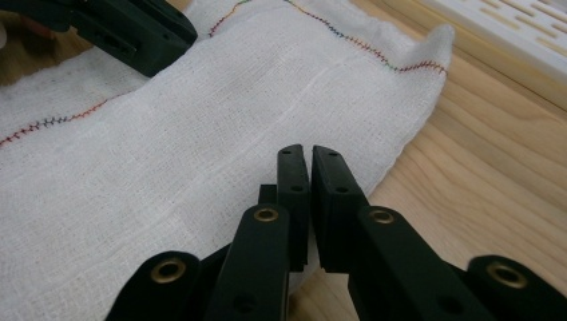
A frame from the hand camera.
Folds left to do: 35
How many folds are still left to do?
35 folds
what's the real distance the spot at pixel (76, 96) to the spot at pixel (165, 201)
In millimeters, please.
It's about 86mm.
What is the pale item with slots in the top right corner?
It is a cream or white plastic-looking object with rows of slots, though only part of it is in view.
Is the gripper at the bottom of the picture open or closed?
It is nearly closed, with just a narrow gap between its fingertips.
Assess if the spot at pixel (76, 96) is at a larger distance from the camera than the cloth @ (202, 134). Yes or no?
yes
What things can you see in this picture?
There is a white cloth with multicoloured stitching, a wood-grain surface, a pale slotted object, a black gripper in front and another black gripper-like part at the top left.
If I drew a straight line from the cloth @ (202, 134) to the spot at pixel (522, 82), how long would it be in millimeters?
Somewhere around 159mm.
